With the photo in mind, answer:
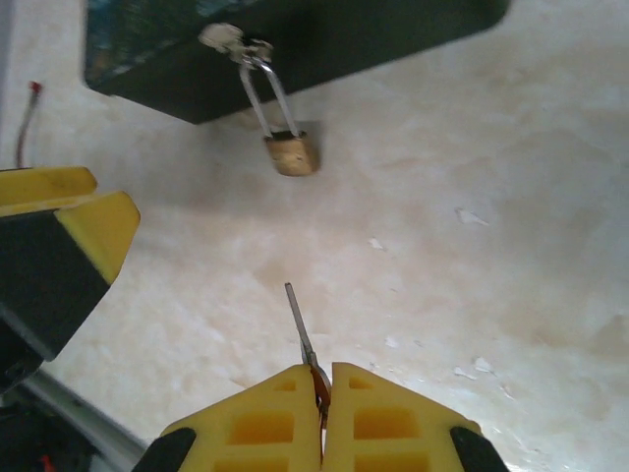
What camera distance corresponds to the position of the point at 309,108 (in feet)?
0.827

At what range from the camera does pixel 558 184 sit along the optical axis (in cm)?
17.3

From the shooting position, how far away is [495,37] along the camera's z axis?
0.191 m

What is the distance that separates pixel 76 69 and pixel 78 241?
399 mm

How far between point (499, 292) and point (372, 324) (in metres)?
0.069

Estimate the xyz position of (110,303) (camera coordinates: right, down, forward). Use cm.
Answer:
(-19.6, 6.1, 36.9)

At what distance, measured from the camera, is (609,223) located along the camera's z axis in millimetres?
162

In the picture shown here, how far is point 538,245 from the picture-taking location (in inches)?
6.93

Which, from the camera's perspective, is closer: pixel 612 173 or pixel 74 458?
pixel 612 173

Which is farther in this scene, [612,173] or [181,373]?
[181,373]

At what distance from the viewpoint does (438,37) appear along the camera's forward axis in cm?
19.9

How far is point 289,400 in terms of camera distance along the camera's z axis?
0.240 ft

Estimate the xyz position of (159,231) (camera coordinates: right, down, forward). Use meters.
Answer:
(-0.133, -0.007, 0.332)

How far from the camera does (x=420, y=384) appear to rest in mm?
202

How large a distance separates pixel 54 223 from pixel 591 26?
0.235 metres

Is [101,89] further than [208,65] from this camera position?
Yes

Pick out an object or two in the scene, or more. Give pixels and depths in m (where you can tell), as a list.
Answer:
- padlock (292, 154): 0.233 m
- thin silvery key (300, 324)
